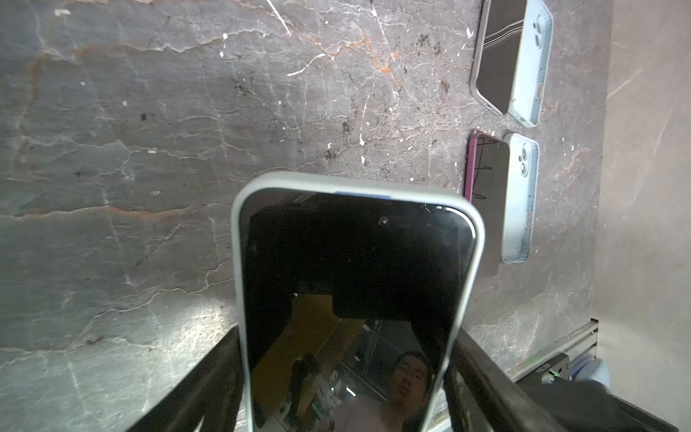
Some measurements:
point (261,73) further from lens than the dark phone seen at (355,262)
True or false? True.
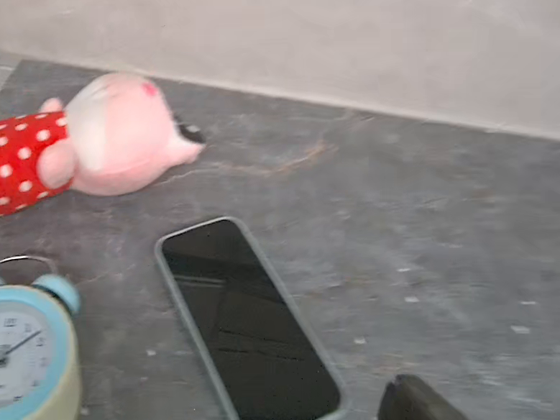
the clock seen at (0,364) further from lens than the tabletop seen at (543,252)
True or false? False.
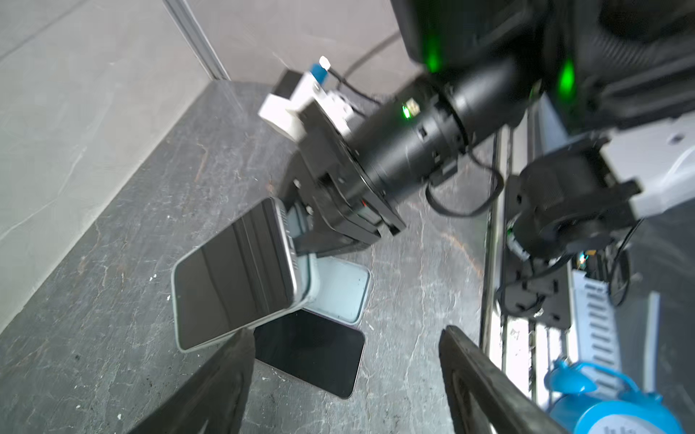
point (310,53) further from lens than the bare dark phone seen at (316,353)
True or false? True.
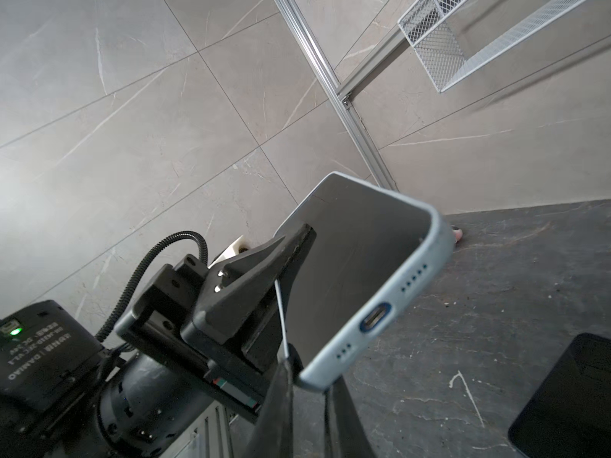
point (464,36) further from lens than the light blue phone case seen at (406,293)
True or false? True.
